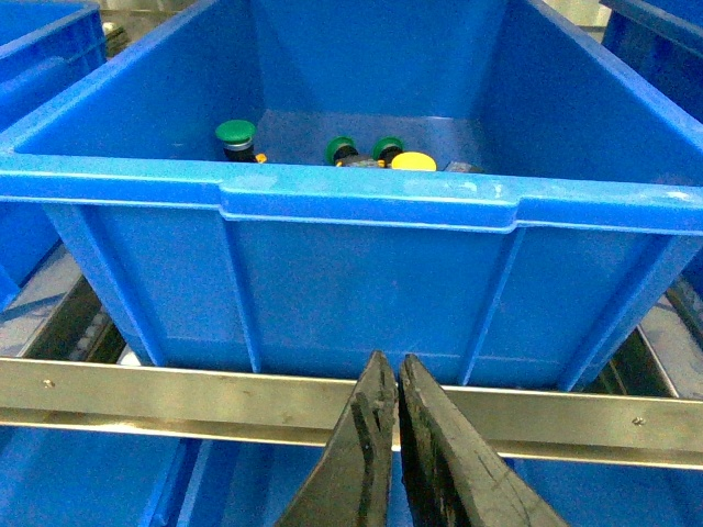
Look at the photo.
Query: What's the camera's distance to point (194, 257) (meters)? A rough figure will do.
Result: 0.22 m
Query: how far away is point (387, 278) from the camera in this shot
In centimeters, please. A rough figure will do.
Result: 22 cm
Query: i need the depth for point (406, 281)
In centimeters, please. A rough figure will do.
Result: 22 cm
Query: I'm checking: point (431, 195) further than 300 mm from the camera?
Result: no
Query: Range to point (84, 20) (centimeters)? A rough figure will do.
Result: 42 cm
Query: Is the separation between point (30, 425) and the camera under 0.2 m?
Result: no
